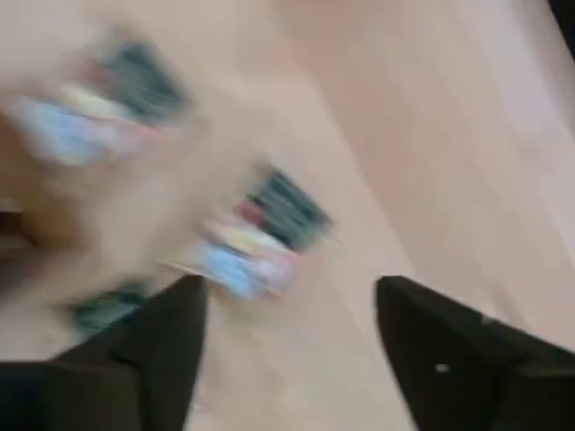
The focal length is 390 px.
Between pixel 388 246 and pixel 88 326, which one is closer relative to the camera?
pixel 88 326

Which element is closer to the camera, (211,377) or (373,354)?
(211,377)

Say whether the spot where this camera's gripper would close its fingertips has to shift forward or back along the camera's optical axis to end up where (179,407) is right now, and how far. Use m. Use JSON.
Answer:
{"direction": "back", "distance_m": 0.031}

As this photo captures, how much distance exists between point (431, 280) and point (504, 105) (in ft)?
0.381

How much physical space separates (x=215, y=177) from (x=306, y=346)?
0.348 ft

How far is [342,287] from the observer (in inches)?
8.80

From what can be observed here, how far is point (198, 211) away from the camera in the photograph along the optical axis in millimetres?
199

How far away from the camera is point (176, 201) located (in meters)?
0.196

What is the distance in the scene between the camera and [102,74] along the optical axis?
0.183m

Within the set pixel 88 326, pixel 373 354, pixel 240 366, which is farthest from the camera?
pixel 373 354

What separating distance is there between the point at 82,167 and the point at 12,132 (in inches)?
1.37

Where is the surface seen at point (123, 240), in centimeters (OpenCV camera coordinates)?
(-8.2, 1.2, 18.9)

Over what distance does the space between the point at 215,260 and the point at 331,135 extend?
93 millimetres

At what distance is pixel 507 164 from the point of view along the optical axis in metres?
0.251

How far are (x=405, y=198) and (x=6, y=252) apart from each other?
0.696 ft

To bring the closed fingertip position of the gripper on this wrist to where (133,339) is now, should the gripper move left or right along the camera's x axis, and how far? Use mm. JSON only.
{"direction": "left", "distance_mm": 27}

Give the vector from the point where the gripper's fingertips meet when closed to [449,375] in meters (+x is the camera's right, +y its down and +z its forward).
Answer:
(0.029, 0.011, -0.035)

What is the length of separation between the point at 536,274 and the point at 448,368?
225 mm

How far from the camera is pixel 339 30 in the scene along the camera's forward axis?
0.712 feet

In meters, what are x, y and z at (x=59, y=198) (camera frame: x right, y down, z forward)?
(-0.111, -0.008, 0.179)

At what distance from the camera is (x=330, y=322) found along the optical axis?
0.729 ft

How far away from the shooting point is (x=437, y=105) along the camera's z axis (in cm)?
23.6

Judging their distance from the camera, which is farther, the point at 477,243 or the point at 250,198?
the point at 477,243

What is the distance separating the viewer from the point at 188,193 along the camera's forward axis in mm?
197

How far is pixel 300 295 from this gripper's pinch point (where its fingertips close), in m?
0.110

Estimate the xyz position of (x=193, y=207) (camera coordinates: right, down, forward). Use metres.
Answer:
(-0.049, -0.004, 0.198)

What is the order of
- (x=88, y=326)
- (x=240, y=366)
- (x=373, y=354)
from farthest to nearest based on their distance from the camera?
(x=373, y=354) > (x=240, y=366) > (x=88, y=326)
